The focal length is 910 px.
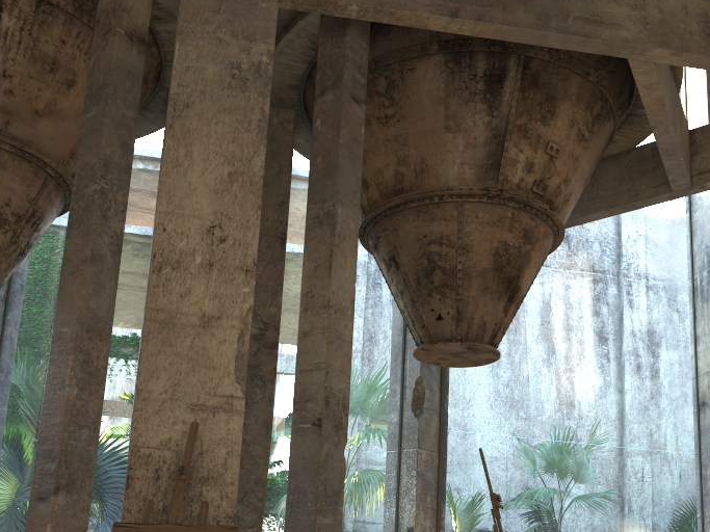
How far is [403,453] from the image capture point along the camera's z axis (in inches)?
432

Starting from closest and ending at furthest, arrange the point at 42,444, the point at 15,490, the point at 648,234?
the point at 42,444 → the point at 15,490 → the point at 648,234

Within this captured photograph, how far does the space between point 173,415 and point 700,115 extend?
34.2ft

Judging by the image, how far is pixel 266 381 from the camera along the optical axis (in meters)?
8.82

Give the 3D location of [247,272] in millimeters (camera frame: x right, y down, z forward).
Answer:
(-637, 42, 5443)

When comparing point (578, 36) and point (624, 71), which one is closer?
point (578, 36)

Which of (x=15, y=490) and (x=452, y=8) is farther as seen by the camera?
(x=15, y=490)

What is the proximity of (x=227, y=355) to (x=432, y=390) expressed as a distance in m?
6.41

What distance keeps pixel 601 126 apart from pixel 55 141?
197 inches

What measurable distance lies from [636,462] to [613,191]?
44.9m

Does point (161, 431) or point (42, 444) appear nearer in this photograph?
point (161, 431)

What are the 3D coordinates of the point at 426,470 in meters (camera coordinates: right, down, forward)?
(0.87, 2.46, 10.89)

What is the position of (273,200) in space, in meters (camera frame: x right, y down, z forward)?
(-0.84, -0.67, 9.54)

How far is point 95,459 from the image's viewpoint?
6.42 m

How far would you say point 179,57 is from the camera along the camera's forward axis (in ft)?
19.3

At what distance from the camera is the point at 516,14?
24.9 ft

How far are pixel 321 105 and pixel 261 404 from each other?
2881 millimetres

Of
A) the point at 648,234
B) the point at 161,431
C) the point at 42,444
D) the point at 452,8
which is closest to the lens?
the point at 161,431

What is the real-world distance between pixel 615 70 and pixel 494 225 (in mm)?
1863

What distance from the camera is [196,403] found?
5.10 m

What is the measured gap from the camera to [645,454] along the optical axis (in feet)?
172

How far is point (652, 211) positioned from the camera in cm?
3073

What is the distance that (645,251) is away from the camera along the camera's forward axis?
5604 centimetres
